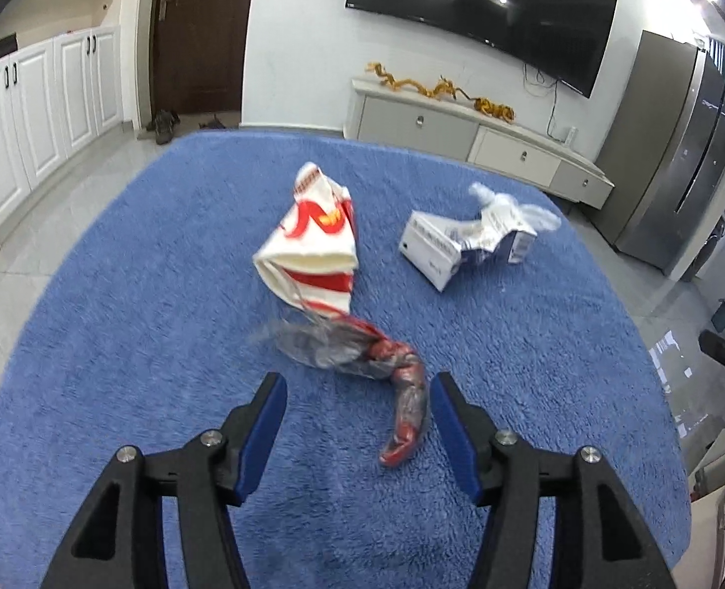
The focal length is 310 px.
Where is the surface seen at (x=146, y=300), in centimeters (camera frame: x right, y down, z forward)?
(-14.7, 0.4, 17.0)

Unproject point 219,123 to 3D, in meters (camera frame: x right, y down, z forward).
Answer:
(-0.783, -0.941, 1.353)

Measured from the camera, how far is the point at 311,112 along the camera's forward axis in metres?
1.460

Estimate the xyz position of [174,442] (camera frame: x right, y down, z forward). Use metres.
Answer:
(-0.094, 0.075, 0.119)

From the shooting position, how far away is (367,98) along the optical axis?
3.823 feet

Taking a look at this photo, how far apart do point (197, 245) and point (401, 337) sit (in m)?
0.170

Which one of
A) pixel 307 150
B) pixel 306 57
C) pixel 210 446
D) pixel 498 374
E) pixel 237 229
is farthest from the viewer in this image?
pixel 306 57

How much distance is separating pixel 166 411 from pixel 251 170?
268mm

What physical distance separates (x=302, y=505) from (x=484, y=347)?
0.156 meters

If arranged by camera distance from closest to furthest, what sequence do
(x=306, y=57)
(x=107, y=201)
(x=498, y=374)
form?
(x=498, y=374) → (x=107, y=201) → (x=306, y=57)

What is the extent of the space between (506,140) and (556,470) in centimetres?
168.8

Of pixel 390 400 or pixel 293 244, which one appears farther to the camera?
pixel 293 244

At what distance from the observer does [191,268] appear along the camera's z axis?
0.649ft

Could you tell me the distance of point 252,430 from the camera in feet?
0.254

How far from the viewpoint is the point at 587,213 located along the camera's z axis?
1.761 meters

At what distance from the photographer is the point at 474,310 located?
22.6cm

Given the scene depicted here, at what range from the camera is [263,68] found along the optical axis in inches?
48.50

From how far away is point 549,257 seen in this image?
310 mm

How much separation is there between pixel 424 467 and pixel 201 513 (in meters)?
0.124

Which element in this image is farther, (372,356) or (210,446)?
(372,356)

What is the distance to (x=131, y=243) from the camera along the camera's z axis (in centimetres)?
20.2

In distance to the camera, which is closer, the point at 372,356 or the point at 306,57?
the point at 372,356

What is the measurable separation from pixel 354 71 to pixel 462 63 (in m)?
0.589
